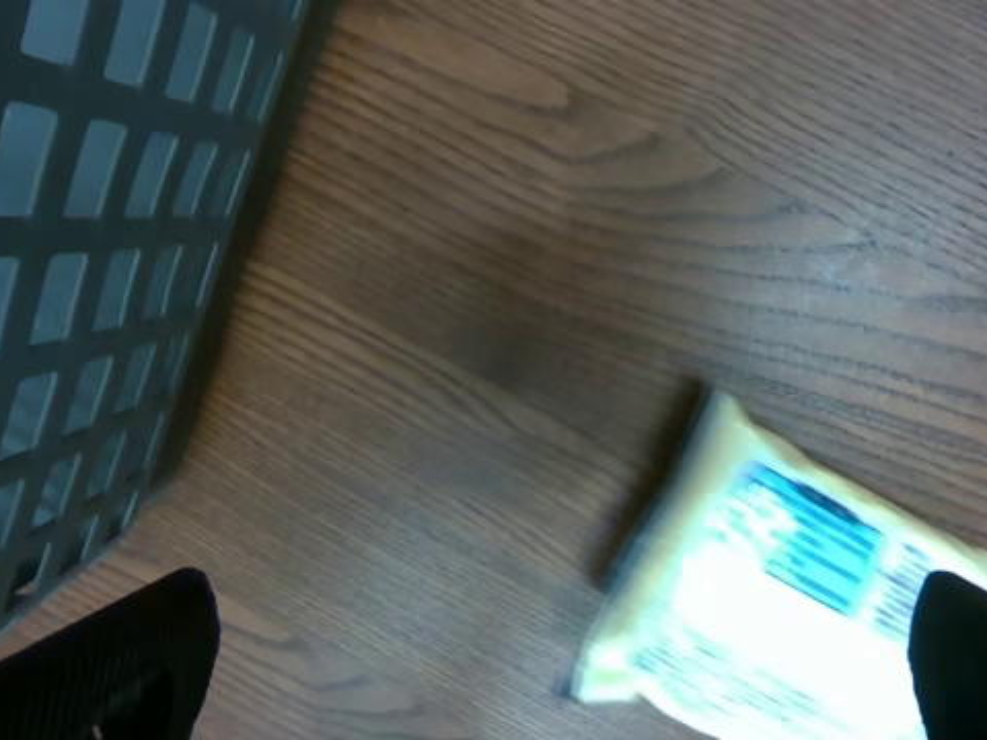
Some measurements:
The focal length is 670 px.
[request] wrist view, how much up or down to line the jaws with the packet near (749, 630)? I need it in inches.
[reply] 6.3 inches down
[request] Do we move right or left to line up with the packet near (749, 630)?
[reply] right
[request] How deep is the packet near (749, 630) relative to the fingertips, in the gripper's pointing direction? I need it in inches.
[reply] about 5.6 inches
